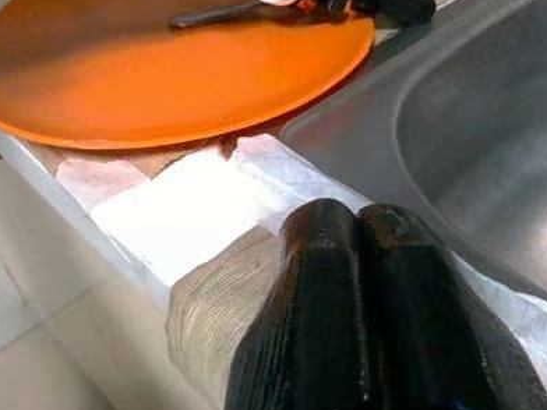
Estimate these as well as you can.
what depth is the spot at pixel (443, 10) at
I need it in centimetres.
38.5
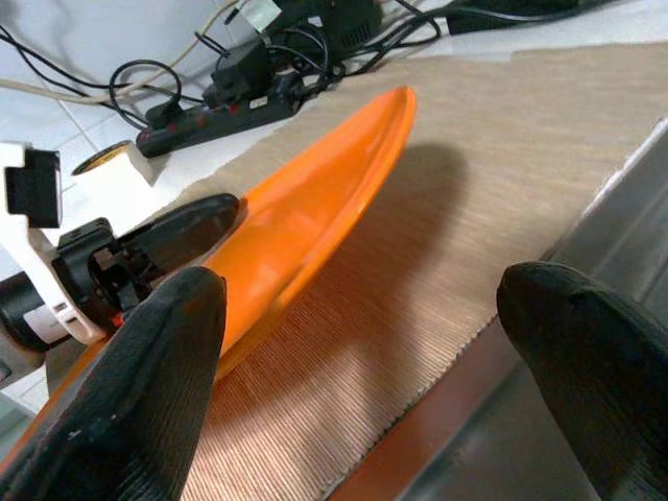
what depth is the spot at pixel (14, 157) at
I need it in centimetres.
21.2
